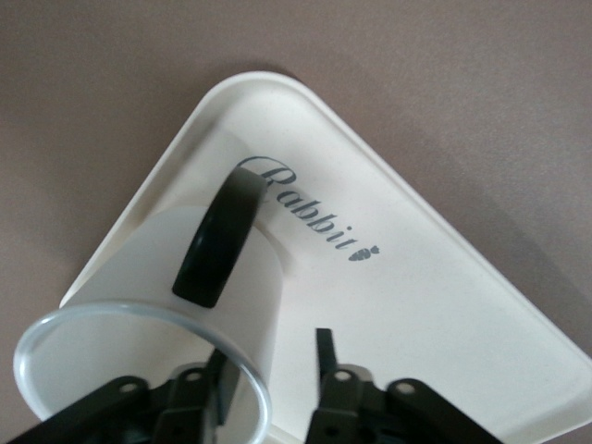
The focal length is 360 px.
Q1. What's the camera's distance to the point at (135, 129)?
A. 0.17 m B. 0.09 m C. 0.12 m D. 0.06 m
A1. A

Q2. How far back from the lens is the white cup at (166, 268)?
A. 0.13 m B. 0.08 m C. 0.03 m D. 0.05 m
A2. A

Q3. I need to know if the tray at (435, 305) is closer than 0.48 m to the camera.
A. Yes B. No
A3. A

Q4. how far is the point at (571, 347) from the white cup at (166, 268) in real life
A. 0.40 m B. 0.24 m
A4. B

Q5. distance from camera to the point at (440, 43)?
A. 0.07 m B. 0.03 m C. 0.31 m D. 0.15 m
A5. D

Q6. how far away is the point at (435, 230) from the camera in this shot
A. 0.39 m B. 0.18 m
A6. B

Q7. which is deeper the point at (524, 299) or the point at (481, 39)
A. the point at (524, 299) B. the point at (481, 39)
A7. A

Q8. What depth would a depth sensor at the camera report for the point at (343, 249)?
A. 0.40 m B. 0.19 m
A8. B

